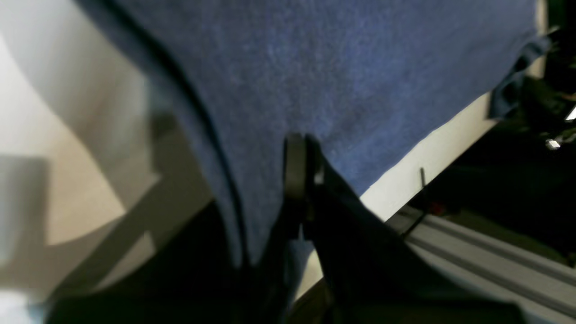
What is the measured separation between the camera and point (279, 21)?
0.332 ft

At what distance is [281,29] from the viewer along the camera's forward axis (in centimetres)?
10.3

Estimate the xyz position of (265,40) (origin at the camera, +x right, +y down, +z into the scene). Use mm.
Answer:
(-11, -51, 100)

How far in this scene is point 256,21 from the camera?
96mm

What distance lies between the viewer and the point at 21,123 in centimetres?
7.4

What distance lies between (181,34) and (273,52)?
3.7 centimetres

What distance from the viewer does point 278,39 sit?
103mm

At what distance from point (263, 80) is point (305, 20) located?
0.033m

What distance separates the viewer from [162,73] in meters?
0.083

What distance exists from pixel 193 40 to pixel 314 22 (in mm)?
55

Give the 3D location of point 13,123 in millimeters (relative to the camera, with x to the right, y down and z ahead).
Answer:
(-86, -13, 73)

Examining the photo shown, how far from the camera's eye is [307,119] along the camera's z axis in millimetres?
123

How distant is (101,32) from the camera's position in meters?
0.075

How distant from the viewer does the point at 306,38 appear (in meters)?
0.109

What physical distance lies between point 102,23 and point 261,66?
0.054 meters

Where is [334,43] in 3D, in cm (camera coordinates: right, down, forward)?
(2.0, -5.9, 11.9)

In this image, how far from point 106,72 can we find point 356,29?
0.360 ft
